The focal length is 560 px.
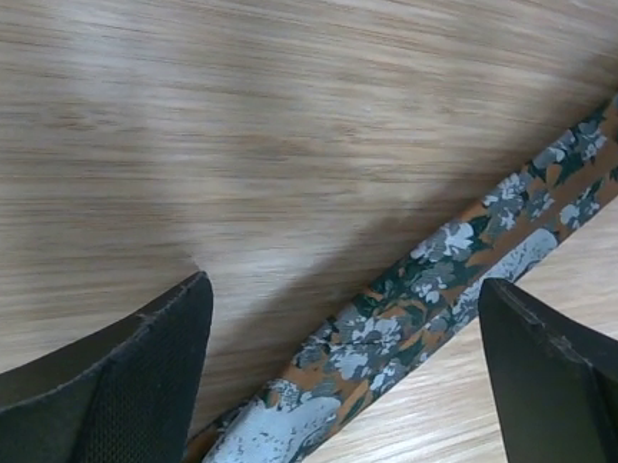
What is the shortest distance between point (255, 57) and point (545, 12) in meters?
0.106

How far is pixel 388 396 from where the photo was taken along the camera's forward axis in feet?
0.670

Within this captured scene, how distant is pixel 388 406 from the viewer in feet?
0.676

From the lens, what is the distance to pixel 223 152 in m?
0.145

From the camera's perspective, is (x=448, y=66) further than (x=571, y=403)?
Yes

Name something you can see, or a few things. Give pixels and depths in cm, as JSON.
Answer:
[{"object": "bench", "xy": [258, 53], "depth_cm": 14.1}]

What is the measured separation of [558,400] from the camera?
0.090 meters

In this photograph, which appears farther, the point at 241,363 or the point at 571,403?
the point at 241,363

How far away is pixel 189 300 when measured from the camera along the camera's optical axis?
13.1 cm

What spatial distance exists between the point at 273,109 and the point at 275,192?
0.89 inches

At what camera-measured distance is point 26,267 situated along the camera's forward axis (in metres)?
0.133

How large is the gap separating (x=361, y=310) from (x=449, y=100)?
0.234ft

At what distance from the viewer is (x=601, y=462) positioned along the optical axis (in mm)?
75

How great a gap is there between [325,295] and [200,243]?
0.045m

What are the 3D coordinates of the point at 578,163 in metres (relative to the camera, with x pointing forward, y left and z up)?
(0.188, -0.094, 0.024)

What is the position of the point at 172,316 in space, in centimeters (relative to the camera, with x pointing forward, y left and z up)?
(12.0, 2.8, -1.8)

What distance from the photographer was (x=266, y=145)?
0.493ft

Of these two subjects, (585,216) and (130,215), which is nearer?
(130,215)
